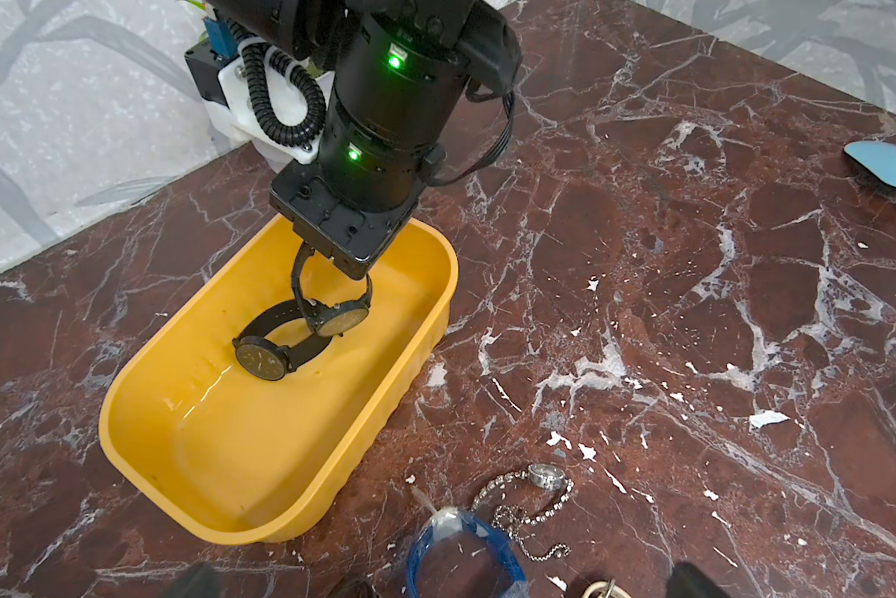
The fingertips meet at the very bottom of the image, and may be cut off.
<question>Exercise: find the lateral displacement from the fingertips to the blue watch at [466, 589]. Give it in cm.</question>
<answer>1.2 to the right</answer>
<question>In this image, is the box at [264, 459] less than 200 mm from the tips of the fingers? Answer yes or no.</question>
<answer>no</answer>
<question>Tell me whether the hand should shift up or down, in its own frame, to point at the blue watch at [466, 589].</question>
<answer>down</answer>
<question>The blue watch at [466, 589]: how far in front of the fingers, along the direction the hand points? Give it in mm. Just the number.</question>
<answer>126</answer>
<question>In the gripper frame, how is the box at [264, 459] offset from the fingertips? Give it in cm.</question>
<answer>13.2 to the left, then 14.2 down, then 19.5 forward</answer>
